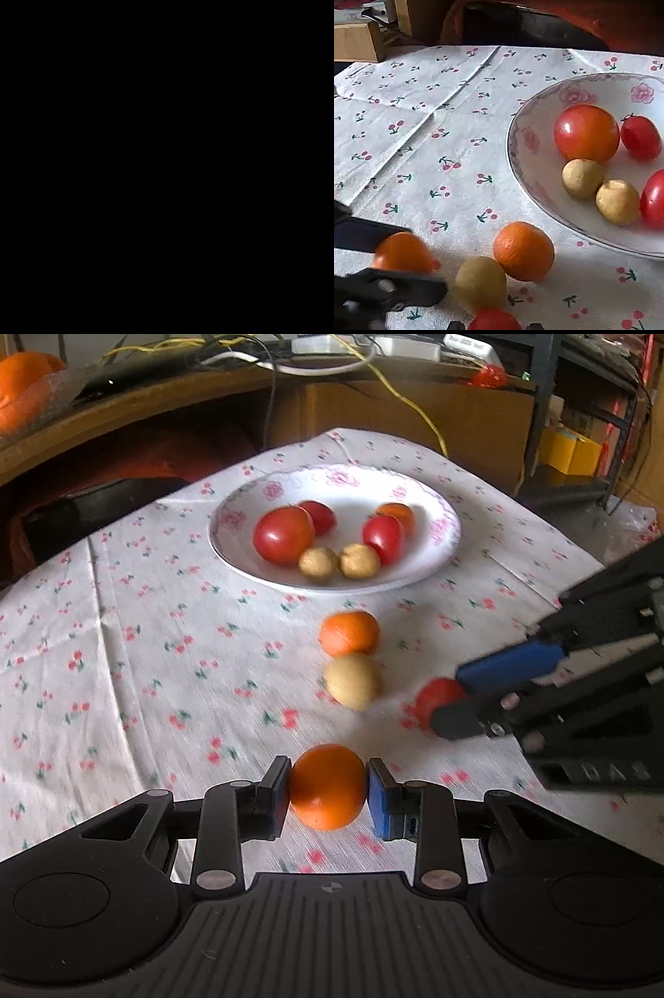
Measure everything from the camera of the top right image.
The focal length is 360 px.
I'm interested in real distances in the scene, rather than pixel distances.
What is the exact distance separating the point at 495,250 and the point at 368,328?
85mm

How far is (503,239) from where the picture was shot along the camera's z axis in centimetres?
18.5

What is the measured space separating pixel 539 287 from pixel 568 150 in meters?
0.088

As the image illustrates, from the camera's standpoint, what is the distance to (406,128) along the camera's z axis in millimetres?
315

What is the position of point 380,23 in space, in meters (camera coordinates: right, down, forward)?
(-0.139, -0.178, 0.409)

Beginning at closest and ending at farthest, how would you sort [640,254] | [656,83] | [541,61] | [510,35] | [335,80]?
1. [640,254]
2. [656,83]
3. [541,61]
4. [335,80]
5. [510,35]

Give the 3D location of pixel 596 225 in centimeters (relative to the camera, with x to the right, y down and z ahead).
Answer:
(5.6, 3.3, 20.2)

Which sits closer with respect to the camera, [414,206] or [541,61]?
[414,206]

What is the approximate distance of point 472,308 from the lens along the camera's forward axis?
0.168m

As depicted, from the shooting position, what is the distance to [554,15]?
437 mm

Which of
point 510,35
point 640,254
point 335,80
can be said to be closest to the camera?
point 640,254

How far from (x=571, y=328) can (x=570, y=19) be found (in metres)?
0.346

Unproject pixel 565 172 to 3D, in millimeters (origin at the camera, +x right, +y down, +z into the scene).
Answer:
(39, 4, 217)

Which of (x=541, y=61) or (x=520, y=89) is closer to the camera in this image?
(x=520, y=89)

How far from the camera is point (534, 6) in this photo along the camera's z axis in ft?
1.387

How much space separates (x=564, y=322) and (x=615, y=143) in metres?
0.116

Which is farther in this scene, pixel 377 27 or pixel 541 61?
pixel 377 27

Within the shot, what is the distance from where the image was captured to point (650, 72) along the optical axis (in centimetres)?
33.6

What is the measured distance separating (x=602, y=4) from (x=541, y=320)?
0.379 metres

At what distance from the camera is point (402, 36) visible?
1.509 feet

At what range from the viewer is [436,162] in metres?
0.278

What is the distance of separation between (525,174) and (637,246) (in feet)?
0.252

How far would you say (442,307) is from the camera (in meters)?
0.185
